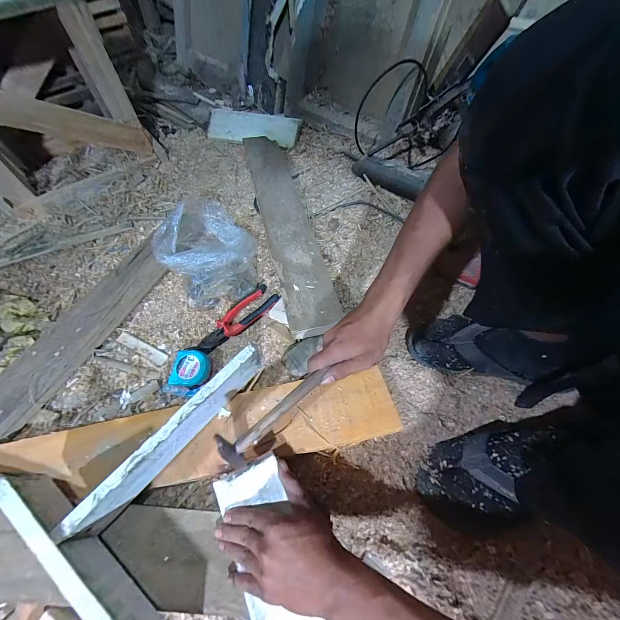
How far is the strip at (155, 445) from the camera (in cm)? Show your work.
Edges: (58, 542), (259, 352)
Real size ≈ 35.0 cm
Apparent size = √((259 - 58)² + (542 - 352)²) = 277 px
Focal length ≈ 290 px
Depth = focal length · real size / apparent size = 290 · 35.0 / 277 = 36.6 cm
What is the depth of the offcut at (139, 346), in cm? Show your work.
Edges: (119, 334), (166, 362)
Real size ≈ 9.9 cm
Apparent size = √((166 - 119)² + (362 - 334)²) = 55 px
Depth = focal length · real size / apparent size = 290 · 9.9 / 55 = 52.2 cm
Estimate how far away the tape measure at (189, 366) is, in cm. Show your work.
Edges: (170, 371), (211, 371)
Real size ≈ 6.7 cm
Apparent size = 211 - 170 = 41 px
Depth = focal length · real size / apparent size = 290 · 6.7 / 41 = 47.4 cm
